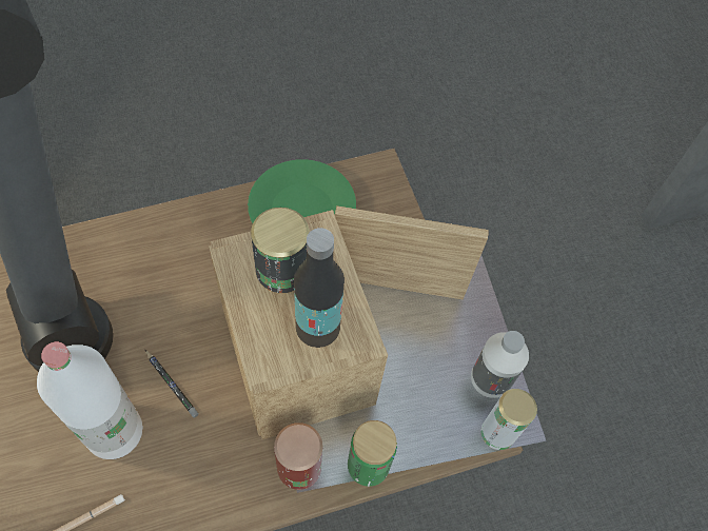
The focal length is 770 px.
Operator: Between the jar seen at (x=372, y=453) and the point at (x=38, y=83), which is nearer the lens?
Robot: The jar seen at (x=372, y=453)
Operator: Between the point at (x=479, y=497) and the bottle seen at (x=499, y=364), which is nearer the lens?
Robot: The bottle seen at (x=499, y=364)
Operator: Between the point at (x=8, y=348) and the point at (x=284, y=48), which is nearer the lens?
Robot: The point at (x=8, y=348)
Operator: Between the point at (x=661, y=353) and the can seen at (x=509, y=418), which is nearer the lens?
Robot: The can seen at (x=509, y=418)
